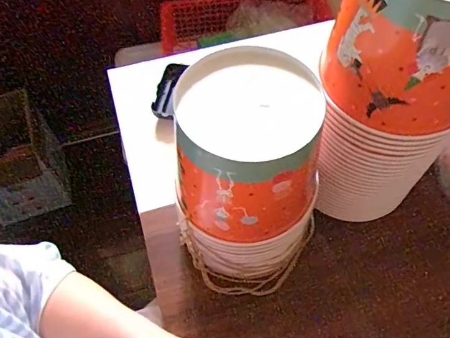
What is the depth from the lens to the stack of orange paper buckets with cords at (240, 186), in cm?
43.7
